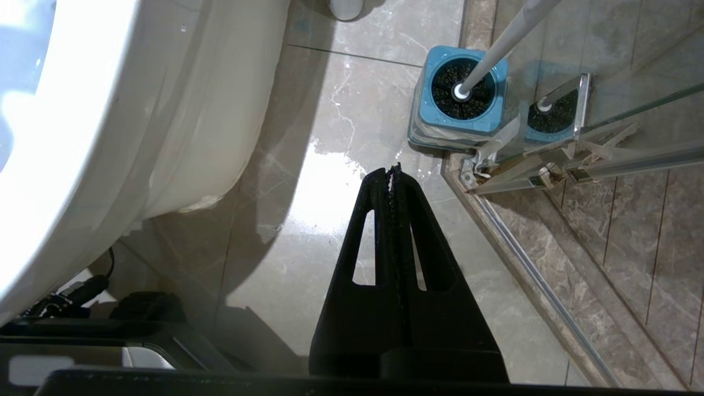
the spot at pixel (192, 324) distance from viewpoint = 604 millimeters
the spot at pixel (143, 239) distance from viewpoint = 622 millimeters
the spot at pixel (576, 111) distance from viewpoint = 279 millimeters
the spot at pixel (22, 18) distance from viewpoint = 383 millimeters
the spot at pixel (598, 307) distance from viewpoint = 533 millimeters
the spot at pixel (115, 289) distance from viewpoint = 614 millimeters
